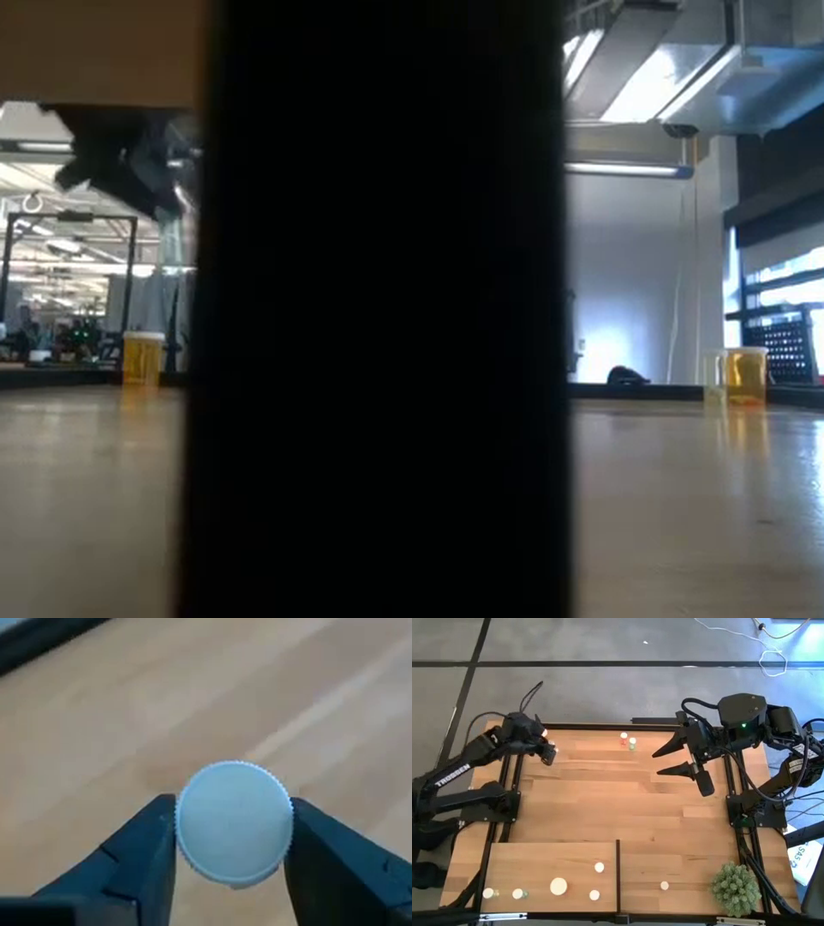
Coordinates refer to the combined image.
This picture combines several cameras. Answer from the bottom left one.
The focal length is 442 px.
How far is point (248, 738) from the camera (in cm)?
32.4
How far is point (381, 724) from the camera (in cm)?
34.4
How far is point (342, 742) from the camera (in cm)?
33.3
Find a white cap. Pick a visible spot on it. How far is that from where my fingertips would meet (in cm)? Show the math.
Where the fingertips would meet: pixel (235, 820), depth: about 11.0 cm
White cap: pixel (230, 823), depth: about 9.9 cm
Ahead = object depth - fingertip depth = 9.9 - 11.0 = -1.1 cm
Right of the fingertips: about -0.2 cm
Down from the fingertips: about -0.1 cm
Total distance = sqrt(ahead^2 + right^2 + down^2) = sqrt((-1.1)^2 + (-0.2)^2 + (-0.1)^2) = 1.1 cm
